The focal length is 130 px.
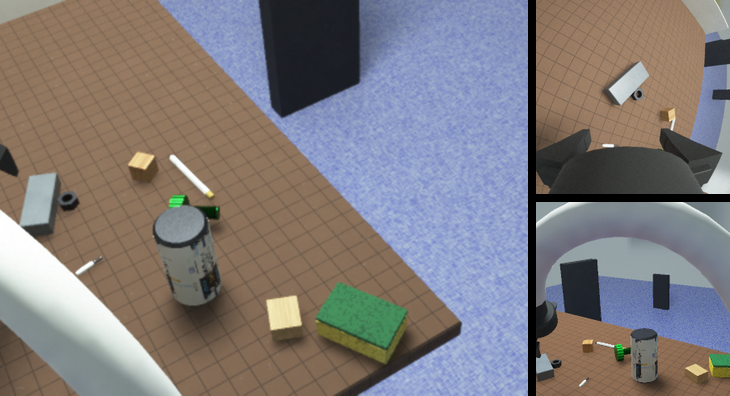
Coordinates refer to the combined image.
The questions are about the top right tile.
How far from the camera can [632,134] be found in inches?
11.44

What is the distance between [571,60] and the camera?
0.680ft

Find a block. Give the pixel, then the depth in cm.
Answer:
(627, 83), 25.0 cm

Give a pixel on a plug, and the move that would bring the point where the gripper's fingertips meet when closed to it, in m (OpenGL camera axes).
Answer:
(609, 145), offset (-0.042, -0.064, -0.125)

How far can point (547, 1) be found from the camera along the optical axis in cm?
16.3

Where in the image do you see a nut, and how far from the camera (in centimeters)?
[639,94], 29.3 centimeters

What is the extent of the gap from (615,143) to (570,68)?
0.184 meters

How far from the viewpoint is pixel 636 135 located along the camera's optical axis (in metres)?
0.298

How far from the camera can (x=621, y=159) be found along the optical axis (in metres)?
0.038

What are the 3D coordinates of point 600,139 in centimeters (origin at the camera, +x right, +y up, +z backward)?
(-6.7, -8.7, -24.3)

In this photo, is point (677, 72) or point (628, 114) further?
point (677, 72)

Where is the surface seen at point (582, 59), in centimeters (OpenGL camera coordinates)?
(-9.7, 7.2, -21.9)

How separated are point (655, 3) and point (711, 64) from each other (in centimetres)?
131.0

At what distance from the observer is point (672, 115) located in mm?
332

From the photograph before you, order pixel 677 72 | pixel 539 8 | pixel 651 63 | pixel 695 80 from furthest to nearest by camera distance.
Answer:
pixel 695 80 → pixel 677 72 → pixel 651 63 → pixel 539 8

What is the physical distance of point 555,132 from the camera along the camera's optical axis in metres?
0.190

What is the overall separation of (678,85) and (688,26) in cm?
31.1

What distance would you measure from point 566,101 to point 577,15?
18.3 cm

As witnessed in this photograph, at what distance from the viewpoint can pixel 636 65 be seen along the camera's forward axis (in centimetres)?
26.4
